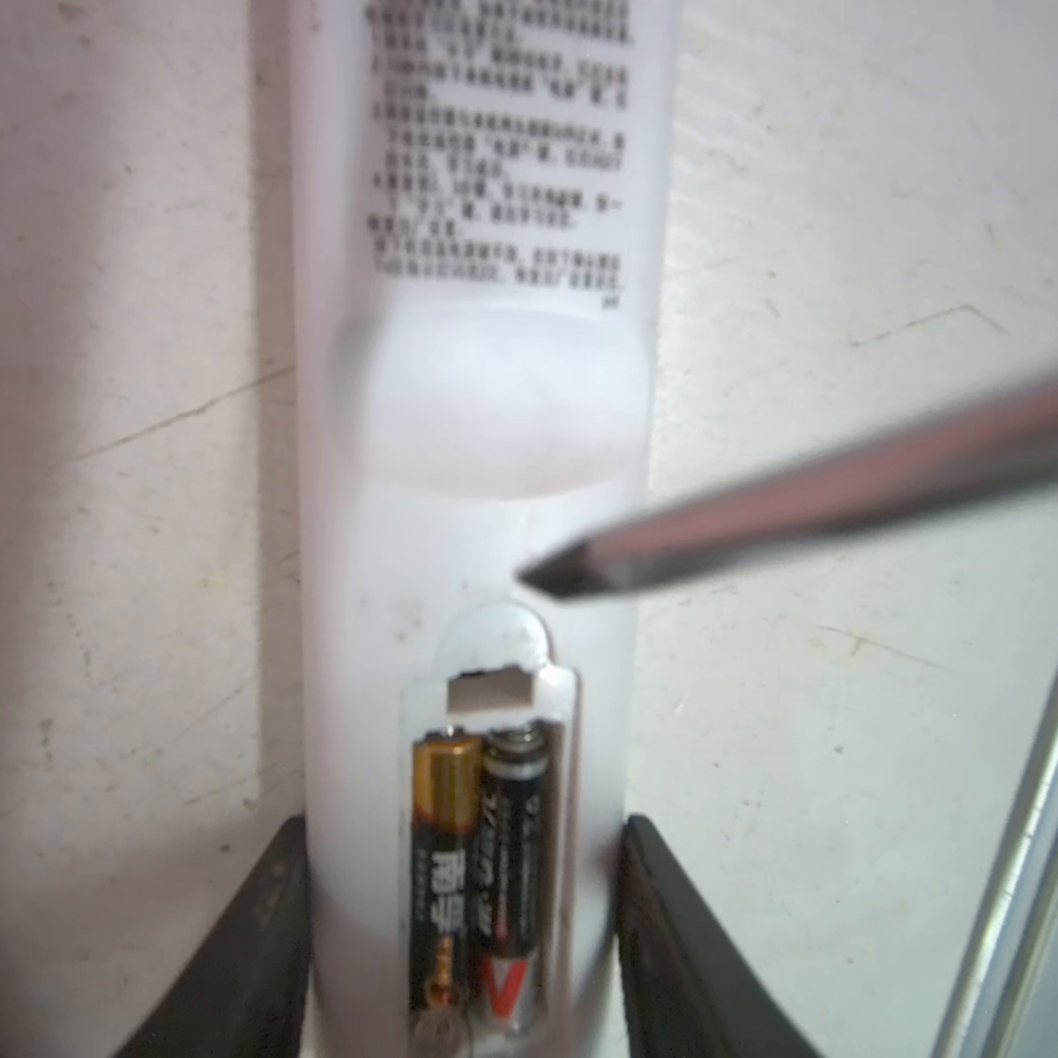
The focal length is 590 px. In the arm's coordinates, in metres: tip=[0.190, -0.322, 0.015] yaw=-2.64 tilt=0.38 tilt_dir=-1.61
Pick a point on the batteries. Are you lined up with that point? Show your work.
Batteries: at (480, 871)
Spot straight below the gripper: (456, 863)
Gap right in the picture ~ 0.001 m
Gap up in the picture ~ 0.008 m
Picture right, in the arm's axes = (cos(yaw), sin(yaw)) = (cos(-2.64), sin(-2.64)) = (-0.877, -0.481)
Picture up, in the arm's axes = (-sin(yaw), cos(yaw)) = (0.481, -0.877)
Move = gap right * picture right + gap up * picture up = 0.001 * (-0.877, -0.481) + 0.008 * (0.481, -0.877) = (0.003, -0.007) m
New position = tip + move = (0.190, -0.322) + (0.003, -0.007) = (0.193, -0.329) m
Length of the move = sqrt(0.003**2 + (-0.007)**2) = 0.008 m
Lined up (within 0.02 m)? 0.008 < 0.02, so yes
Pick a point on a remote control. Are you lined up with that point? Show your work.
Remote control: at (480, 413)
Spot straight below the gripper: (456, 863)
Gap right in the picture ~ 0.001 m
Gap up in the picture ~ 0.066 m
Picture right, in the arm's axes = (cos(yaw), sin(yaw)) = (cos(-2.64), sin(-2.64)) = (-0.877, -0.481)
Picture up, in the arm's axes = (-sin(yaw), cos(yaw)) = (0.481, -0.877)
Move = gap right * picture right + gap up * picture up = 0.001 * (-0.877, -0.481) + 0.066 * (0.481, -0.877) = (0.031, -0.058) m
New position = tip + move = (0.190, -0.322) + (0.031, -0.058) = (0.221, -0.380) m
Length of the move = sqrt(0.031**2 + (-0.058)**2) = 0.066 m
Lined up (within 0.02 m)? 0.066 >= 0.02, so no
